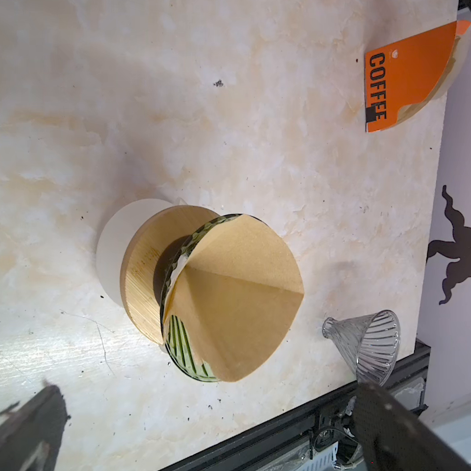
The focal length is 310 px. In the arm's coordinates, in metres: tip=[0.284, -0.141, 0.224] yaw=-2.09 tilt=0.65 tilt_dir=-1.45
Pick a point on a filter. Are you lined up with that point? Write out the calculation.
Filter: pixel (235, 298)
Going straight down, the gripper lands at: (78, 271)
Error right in the picture: about 0.085 m
Error up in the picture: about -0.006 m
Picture right, in the arm's axes = (cos(yaw), sin(yaw)) = (cos(-2.09), sin(-2.09)) = (-0.496, -0.868)
Picture up, in the arm's axes = (-sin(yaw), cos(yaw)) = (0.868, -0.496)
Move = error right * picture right + error up * picture up = 0.085 * (-0.496, -0.868) + (-0.006) * (0.868, -0.496) = (-0.047, -0.071) m
Goal = tip + move = (0.284, -0.141) + (-0.047, -0.071) = (0.237, -0.212) m
Length of the move = sqrt((-0.047)^2 + (-0.071)^2) = 0.085 m
Lined up (within 0.02 m)? 0.085 >= 0.02, so no
